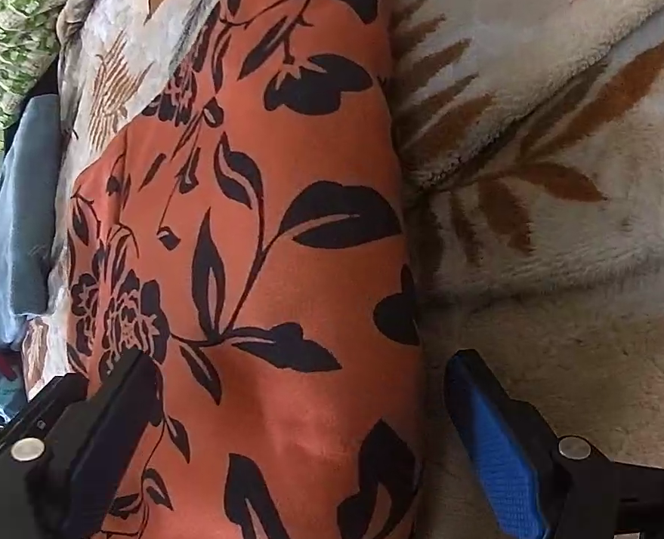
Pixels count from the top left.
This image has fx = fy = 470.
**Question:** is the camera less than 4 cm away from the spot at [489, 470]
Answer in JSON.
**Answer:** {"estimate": false}

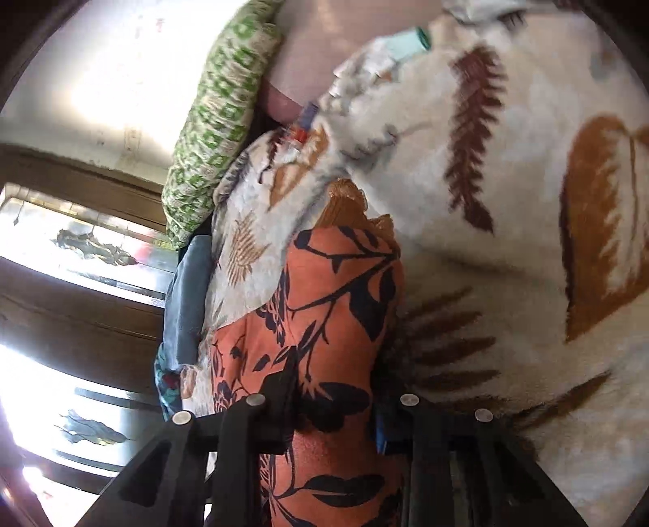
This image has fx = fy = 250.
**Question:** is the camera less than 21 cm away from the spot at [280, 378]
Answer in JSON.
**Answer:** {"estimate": true}

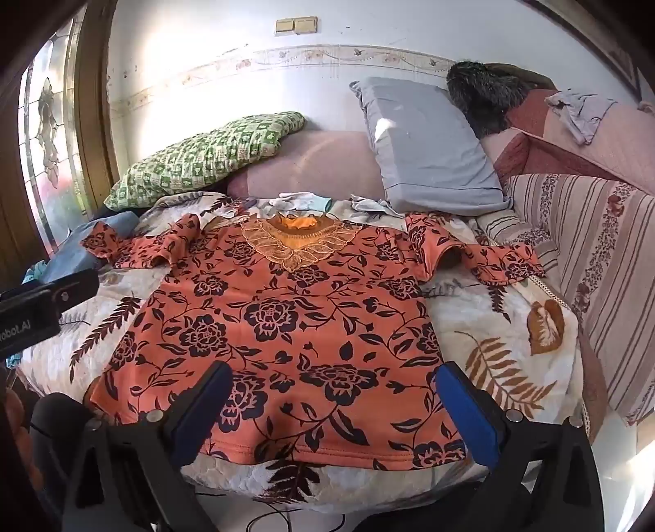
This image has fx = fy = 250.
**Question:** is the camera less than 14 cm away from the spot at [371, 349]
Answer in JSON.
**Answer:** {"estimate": false}

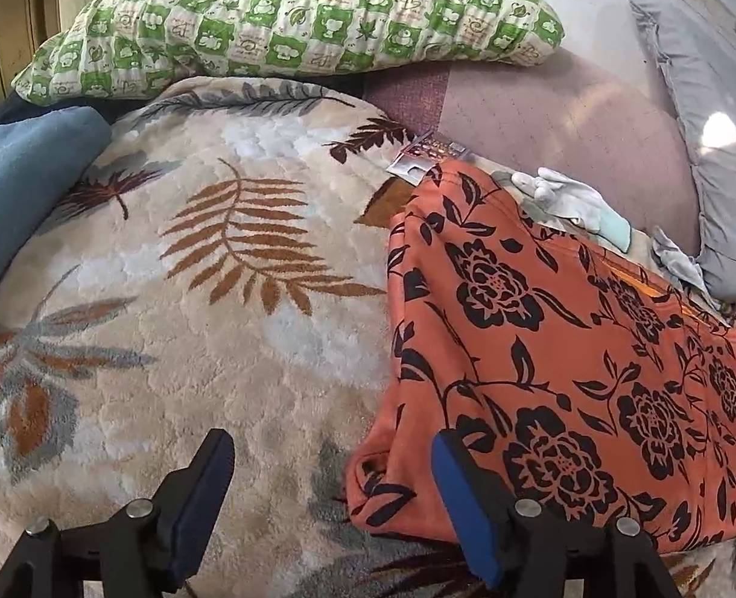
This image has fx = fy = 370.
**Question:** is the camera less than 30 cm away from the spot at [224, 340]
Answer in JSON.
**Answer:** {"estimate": true}

